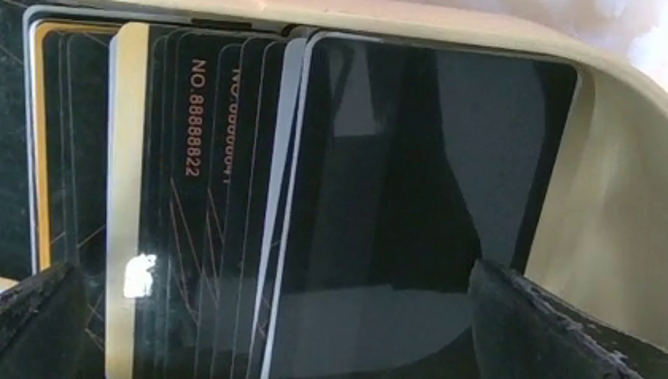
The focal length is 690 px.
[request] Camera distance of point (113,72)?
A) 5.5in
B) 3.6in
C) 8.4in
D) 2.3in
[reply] A
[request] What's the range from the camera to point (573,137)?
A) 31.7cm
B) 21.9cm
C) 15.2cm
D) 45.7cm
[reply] C
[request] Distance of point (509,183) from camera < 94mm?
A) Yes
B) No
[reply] B
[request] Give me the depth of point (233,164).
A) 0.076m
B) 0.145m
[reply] B
